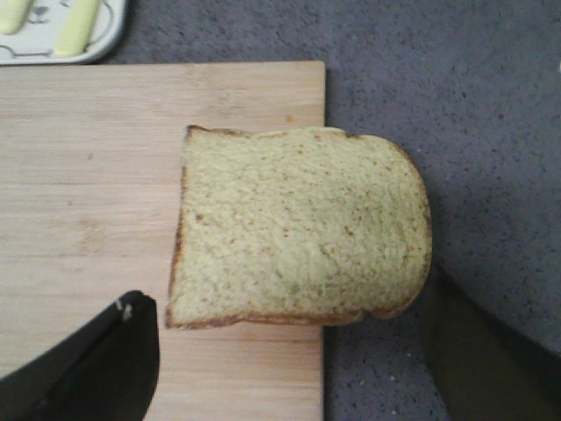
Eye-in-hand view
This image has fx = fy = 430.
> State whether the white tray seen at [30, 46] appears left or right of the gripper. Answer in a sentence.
I'm going with left.
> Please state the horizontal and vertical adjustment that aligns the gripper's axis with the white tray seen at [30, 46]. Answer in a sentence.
The in-plane displacement from the gripper axis to the white tray seen at [30, 46] amounts to 18.8 cm to the left and 6.5 cm up.
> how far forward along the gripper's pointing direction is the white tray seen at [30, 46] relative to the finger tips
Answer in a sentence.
The white tray seen at [30, 46] is 24.2 cm ahead.
